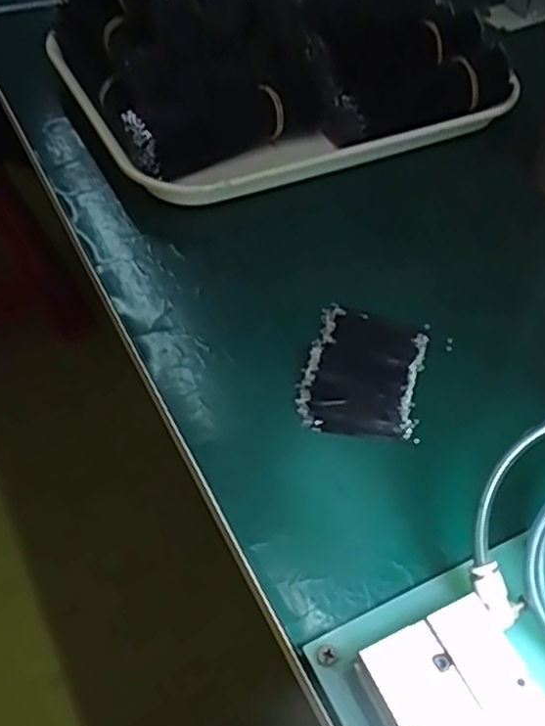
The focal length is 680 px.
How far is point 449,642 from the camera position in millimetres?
248

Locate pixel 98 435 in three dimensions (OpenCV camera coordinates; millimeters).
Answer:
(-356, 157, 1446)

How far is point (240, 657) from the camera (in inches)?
36.73

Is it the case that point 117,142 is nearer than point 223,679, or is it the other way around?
point 117,142

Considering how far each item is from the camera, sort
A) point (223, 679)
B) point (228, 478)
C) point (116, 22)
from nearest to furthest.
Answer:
1. point (228, 478)
2. point (116, 22)
3. point (223, 679)

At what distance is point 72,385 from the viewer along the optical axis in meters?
1.425

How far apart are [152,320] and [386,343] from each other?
0.132 m

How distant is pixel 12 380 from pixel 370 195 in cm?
106.4

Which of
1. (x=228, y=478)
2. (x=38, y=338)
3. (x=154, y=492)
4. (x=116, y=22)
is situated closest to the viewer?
(x=228, y=478)

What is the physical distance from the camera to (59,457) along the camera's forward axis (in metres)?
1.437

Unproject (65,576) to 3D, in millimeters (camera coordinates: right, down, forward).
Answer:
(-329, 344, 1090)

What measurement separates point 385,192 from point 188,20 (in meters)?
0.165

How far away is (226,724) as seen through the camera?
887 mm

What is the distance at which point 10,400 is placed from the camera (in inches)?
54.58

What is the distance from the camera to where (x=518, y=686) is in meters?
0.237

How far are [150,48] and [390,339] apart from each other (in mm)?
252

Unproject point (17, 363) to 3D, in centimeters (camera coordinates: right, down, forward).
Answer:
(-48.6, 0.9, 137.8)

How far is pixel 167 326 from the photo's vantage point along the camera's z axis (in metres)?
0.392

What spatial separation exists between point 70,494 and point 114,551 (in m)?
0.431

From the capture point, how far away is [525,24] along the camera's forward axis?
25.21 inches

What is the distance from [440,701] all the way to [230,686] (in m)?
0.766

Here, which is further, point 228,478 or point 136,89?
point 136,89
